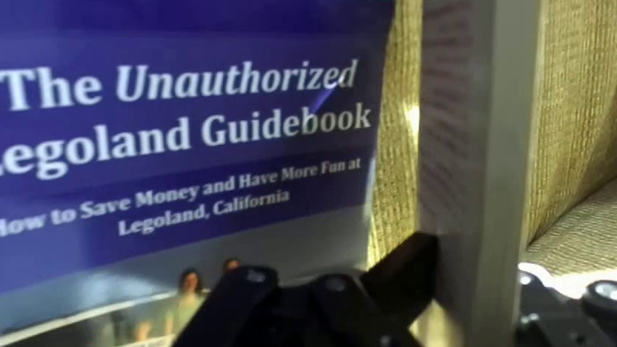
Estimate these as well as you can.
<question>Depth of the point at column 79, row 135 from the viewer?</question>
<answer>159 mm.</answer>
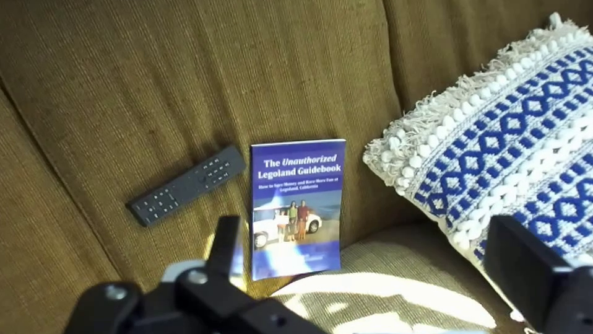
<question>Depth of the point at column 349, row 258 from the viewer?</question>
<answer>782 mm.</answer>
